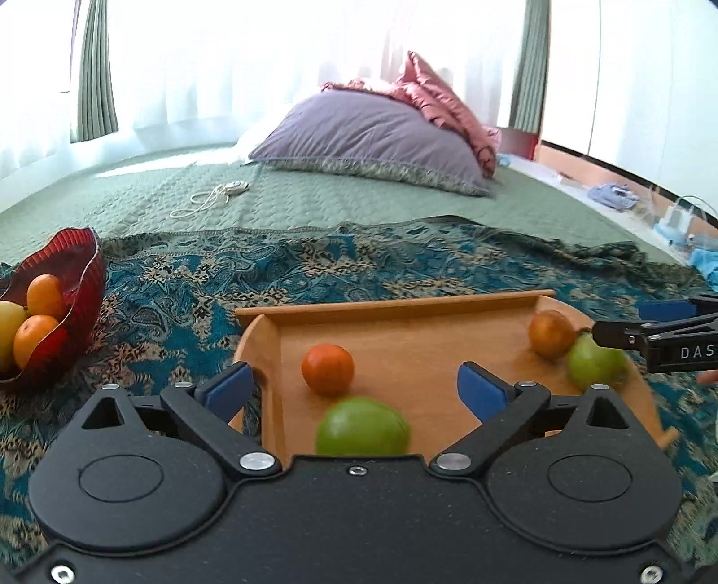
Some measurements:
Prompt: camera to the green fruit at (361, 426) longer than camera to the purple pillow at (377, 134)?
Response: No.

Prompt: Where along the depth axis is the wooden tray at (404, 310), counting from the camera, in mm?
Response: 333mm.

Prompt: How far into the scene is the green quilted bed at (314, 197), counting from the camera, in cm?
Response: 70cm.

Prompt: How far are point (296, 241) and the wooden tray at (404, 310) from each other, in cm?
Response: 19cm.

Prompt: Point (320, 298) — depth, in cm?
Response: 37cm.

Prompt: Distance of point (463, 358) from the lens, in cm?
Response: 29cm.

